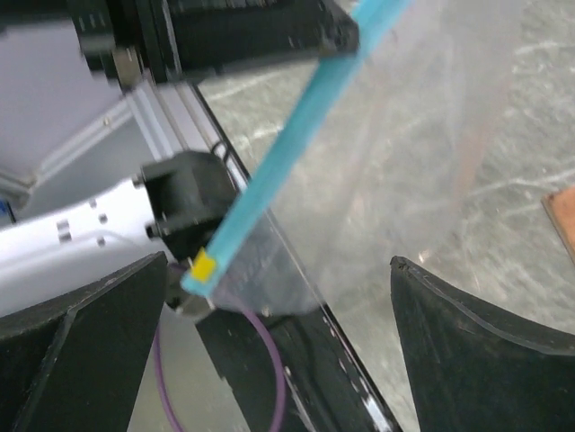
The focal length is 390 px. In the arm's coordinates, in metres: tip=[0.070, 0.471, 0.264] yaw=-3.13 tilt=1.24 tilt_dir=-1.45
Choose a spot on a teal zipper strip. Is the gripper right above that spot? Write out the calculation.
Teal zipper strip: pixel (237, 220)
Going straight down, the gripper lands at: (370, 319)
Gap right in the image ~ -0.034 m
Gap up in the image ~ 0.031 m
Image right, in the arm's axes = (cos(yaw), sin(yaw)) = (cos(-3.13), sin(-3.13)) = (-1.000, -0.012)
Image up, in the arm's axes = (-sin(yaw), cos(yaw)) = (0.012, -1.000)
Move = gap right * image right + gap up * image up = -0.034 * (-1.000, -0.012) + 0.031 * (0.012, -1.000) = (0.034, -0.031) m
New position = tip + move = (0.070, 0.471) + (0.034, -0.031) = (0.104, 0.440) m
Length of the move = sqrt(0.034**2 + (-0.031)**2) = 0.046 m
Lined up (within 0.02 m)? 0.046 >= 0.02, so no
